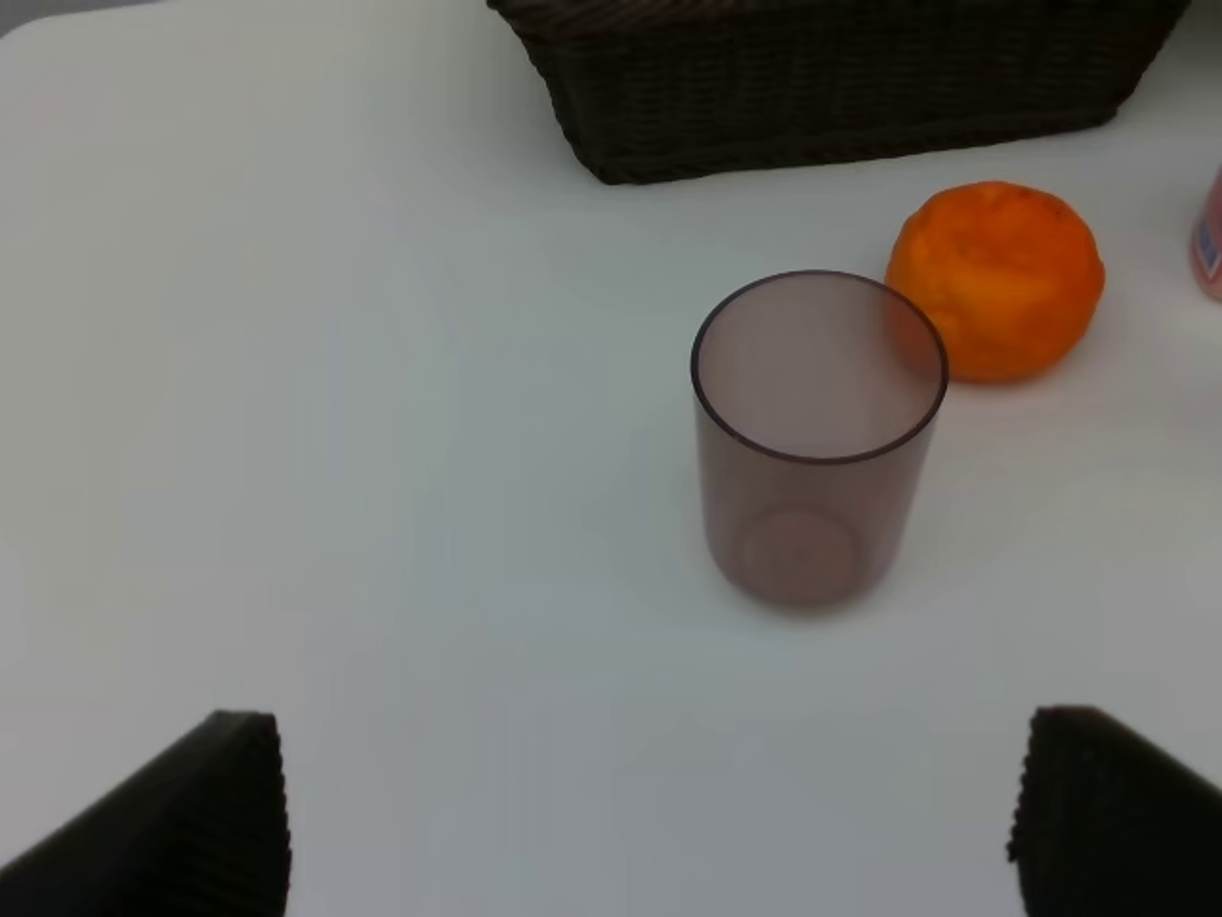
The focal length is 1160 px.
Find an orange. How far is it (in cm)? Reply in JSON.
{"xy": [995, 258], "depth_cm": 41.6}
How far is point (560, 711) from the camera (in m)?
0.381
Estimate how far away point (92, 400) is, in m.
0.466
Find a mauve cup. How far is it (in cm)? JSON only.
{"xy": [821, 371], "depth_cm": 37.7}
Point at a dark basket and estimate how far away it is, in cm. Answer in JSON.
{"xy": [669, 86], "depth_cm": 46.7}
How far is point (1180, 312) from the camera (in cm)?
45.8
